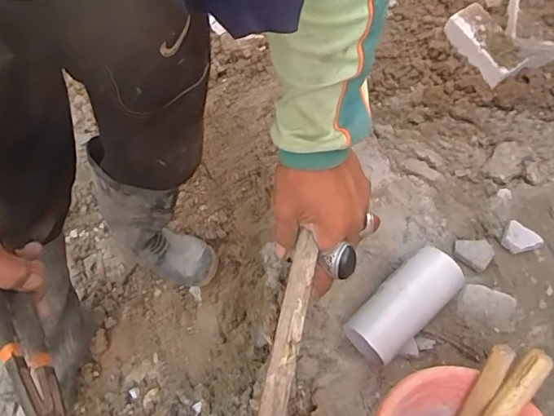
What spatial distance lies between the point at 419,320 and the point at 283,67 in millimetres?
512

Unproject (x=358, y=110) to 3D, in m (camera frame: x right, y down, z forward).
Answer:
(0.075, -0.089, 0.446)

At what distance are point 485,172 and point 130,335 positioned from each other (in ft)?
2.64

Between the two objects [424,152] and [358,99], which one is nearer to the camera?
[358,99]

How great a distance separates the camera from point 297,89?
0.39 meters

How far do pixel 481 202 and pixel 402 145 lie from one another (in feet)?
0.61

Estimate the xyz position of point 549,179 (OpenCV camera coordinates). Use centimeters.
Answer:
(54.5, -5.8, 97.3)

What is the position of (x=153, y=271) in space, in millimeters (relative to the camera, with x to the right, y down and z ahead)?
(-274, 140, 1078)

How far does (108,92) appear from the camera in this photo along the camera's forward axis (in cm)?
54.2

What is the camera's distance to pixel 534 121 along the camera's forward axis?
1182 millimetres

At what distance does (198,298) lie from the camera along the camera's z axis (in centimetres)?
103.5

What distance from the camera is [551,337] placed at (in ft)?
2.73

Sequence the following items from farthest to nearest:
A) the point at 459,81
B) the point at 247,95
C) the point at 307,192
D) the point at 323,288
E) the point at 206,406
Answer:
the point at 459,81, the point at 247,95, the point at 206,406, the point at 323,288, the point at 307,192

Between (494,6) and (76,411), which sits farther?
(494,6)

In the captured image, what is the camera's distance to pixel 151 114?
1.880 feet

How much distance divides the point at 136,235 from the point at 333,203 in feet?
2.10

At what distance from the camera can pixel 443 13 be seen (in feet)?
4.09

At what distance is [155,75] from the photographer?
524 millimetres

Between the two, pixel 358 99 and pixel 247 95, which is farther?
pixel 247 95

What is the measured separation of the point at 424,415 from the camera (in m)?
0.69

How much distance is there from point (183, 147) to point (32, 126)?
0.18 metres

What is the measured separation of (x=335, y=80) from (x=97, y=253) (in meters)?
0.88

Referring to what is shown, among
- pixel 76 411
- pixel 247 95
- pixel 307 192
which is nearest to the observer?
pixel 307 192
